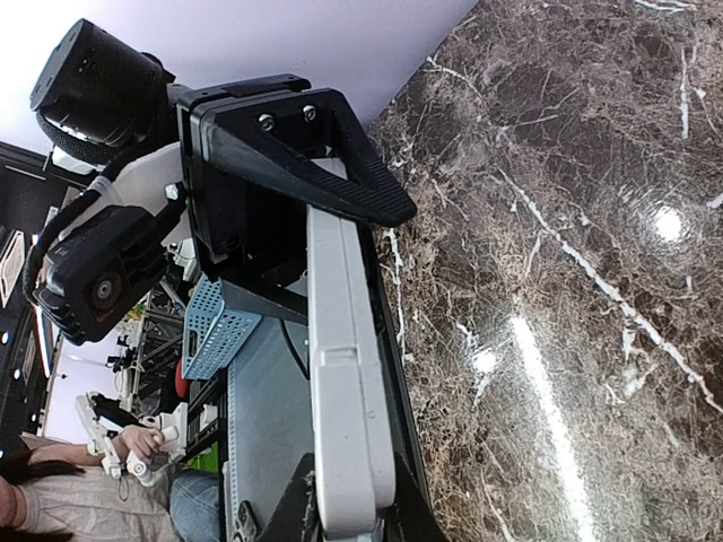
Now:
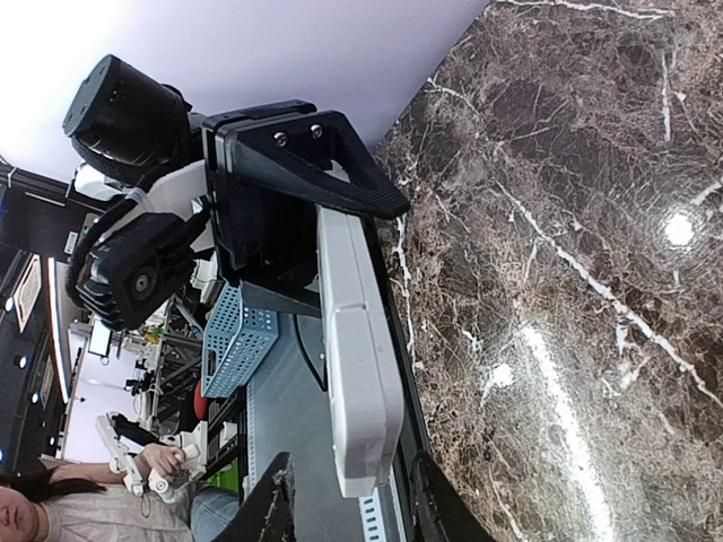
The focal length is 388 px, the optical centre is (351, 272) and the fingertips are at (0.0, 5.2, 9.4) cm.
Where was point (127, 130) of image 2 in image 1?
[98, 104]
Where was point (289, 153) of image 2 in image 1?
[276, 140]
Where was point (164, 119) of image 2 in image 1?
[140, 91]
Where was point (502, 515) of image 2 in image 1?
[493, 519]
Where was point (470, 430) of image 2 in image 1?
[462, 430]
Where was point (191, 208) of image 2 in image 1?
[165, 196]
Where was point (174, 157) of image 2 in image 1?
[150, 135]
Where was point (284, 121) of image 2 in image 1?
[271, 100]
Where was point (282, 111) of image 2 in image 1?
[271, 87]
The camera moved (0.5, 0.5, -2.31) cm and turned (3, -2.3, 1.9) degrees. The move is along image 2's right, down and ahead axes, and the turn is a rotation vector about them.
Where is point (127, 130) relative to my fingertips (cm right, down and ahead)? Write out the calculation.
In image 1: (98, 104)
Lens distortion: too large to triangulate
Depth ≈ 18.6 cm
Right of the camera ≈ -12.8 cm
Down from the camera ≈ -8.1 cm
Offset = (right, down, depth) - fingertips = (-12.8, -8.1, 18.6) - (0.0, 5.2, 9.4) = (-12.8, -13.3, 9.2) cm
Between the fingers? no
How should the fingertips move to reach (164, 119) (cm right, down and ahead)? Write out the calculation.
In image 1: (140, 91)
Lens distortion: too large to triangulate
Depth ≈ 20.1 cm
Right of the camera ≈ -11.1 cm
Down from the camera ≈ -9.1 cm
Offset = (right, down, depth) - fingertips = (-11.1, -9.1, 20.1) - (0.0, 5.2, 9.4) = (-11.1, -14.3, 10.7) cm
Between the fingers? no
